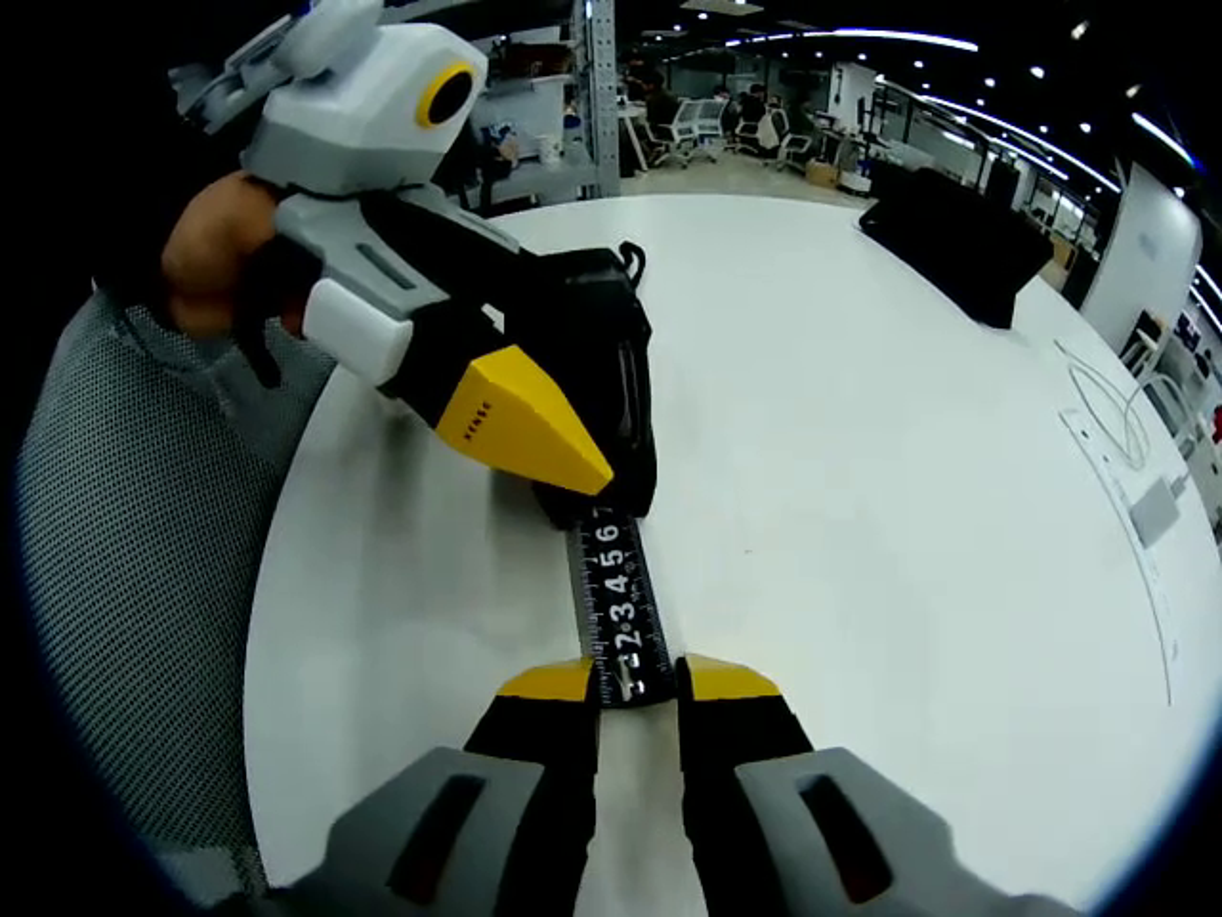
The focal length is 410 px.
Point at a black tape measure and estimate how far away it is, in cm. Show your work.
Pixel: (613, 587)
Endpoints: (583, 616), (654, 599)
Span in the image = sqrt((654 - 583)^2 + (616 - 599)^2) = 73 px
True span ≈ 2.3 cm
Distance from the camera = focal length * true span / span in the image = 410 * 2.3 / 73 = 12.9 cm
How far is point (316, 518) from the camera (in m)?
0.161
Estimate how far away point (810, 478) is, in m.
0.167
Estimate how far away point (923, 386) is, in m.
0.206
